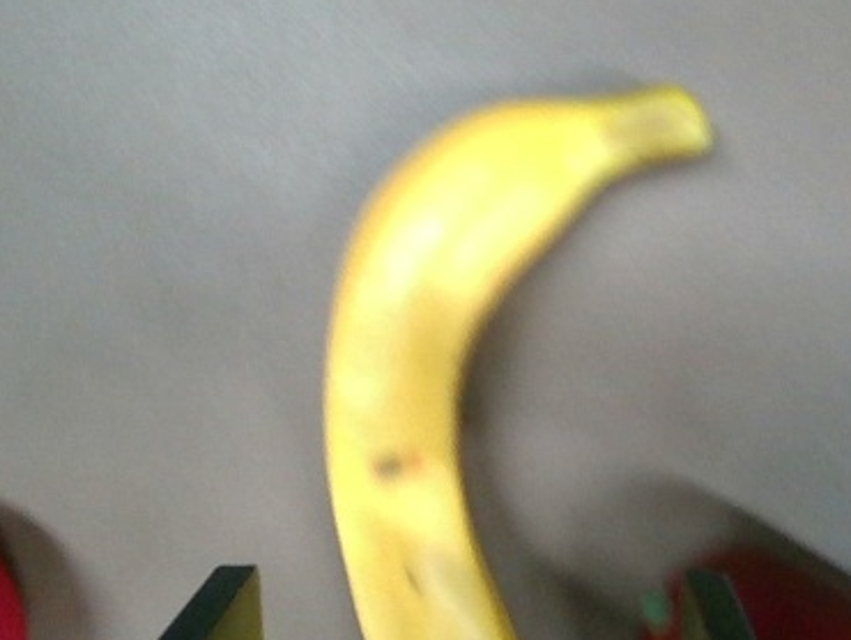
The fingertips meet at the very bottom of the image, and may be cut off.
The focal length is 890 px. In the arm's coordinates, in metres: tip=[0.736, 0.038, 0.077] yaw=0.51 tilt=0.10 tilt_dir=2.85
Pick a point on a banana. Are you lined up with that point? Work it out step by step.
Banana: at (488, 192)
Going straight down, the gripper lands at: (507, 521)
Offset right in the image ≈ 0.001 m
Offset up in the image ≈ 0.085 m
Image right, in the arm's axes = (cos(yaw), sin(yaw)) = (cos(0.51), sin(0.51)) = (0.873, 0.488)
Image up, in the arm's axes = (-sin(yaw), cos(yaw)) = (-0.488, 0.873)
Move = offset right × image right + offset up × image up = 0.001 × (0.873, 0.488) + 0.085 × (-0.488, 0.873) = (-0.041, 0.075) m
Goal = tip + move = (0.736, 0.038) + (-0.041, 0.075) = (0.695, 0.113) m
Length of the move = √((-0.041)² + 0.075²) = 0.085 m
Lined up (within 0.02 m)? 0.085 ≥ 0.02, so no
